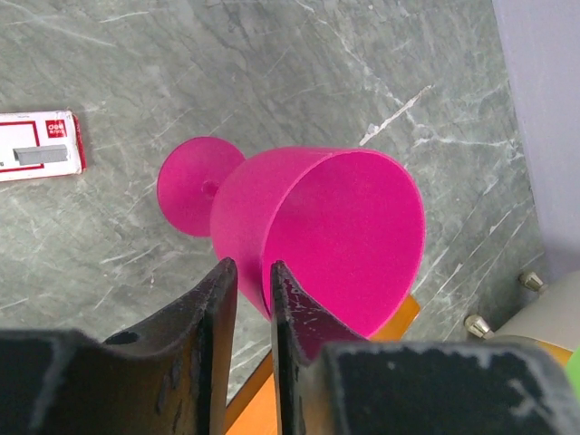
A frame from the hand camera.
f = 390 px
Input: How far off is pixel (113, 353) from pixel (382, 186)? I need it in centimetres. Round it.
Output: 15
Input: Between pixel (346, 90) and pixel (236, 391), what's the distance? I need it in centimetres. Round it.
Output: 28
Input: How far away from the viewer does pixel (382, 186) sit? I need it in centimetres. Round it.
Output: 17
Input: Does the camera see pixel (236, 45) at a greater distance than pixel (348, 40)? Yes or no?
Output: no
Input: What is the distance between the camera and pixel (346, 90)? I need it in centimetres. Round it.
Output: 34
